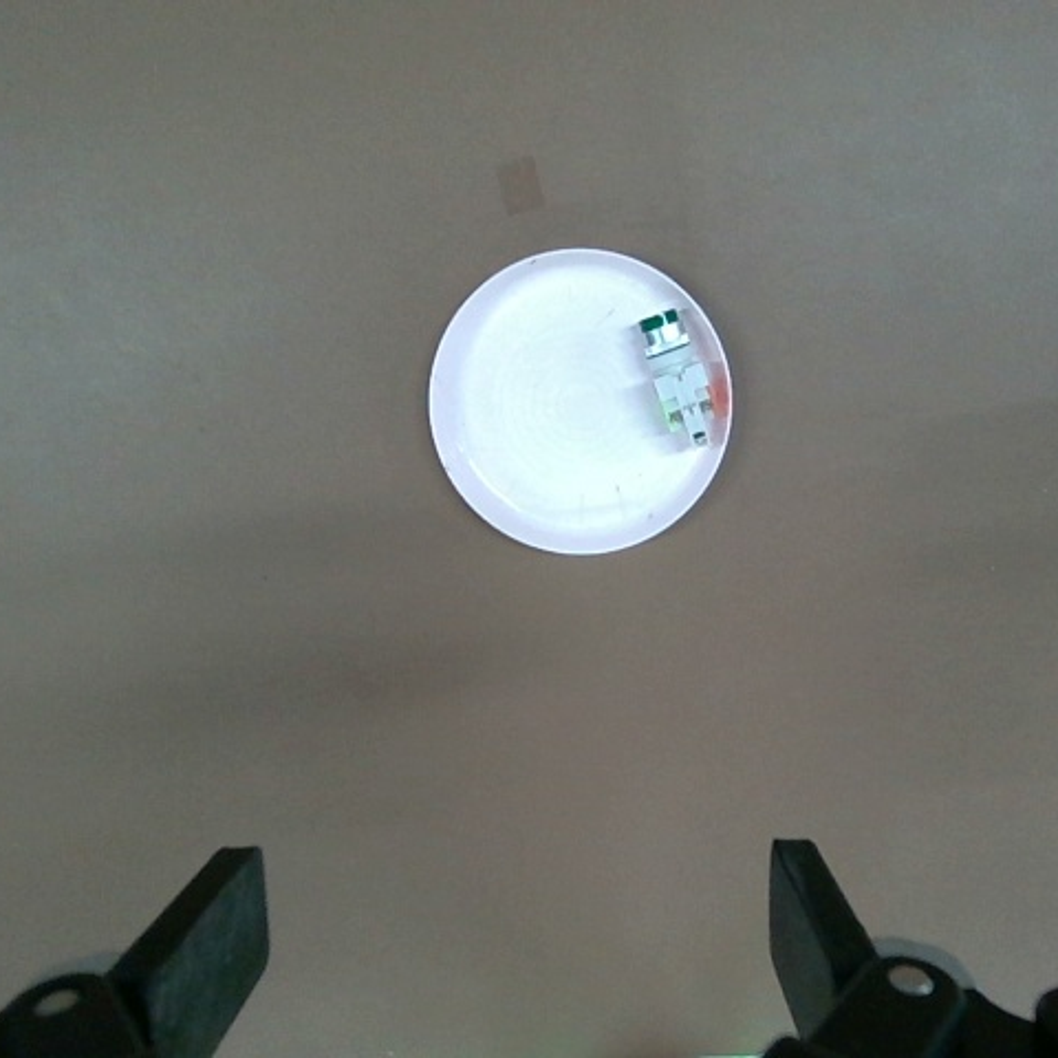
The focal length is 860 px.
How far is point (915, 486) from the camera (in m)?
0.542
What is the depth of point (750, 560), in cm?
55.6
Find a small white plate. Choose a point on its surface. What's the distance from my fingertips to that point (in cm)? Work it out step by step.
Where the fingertips would meet: pixel (524, 861), depth ≈ 16.4 cm
Small white plate: pixel (554, 441), depth ≈ 54.0 cm
Forward = object depth - fingertip depth = 54.0 - 16.4 = 37.6 cm
Right of the fingertips ≈ -0.4 cm
Down from the fingertips ≈ -12.3 cm
Distance = sqrt(forward^2 + right^2 + down^2) = sqrt(37.6^2 + (-0.4)^2 + (-12.3)^2) = 39.6 cm
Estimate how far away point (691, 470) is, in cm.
53.8
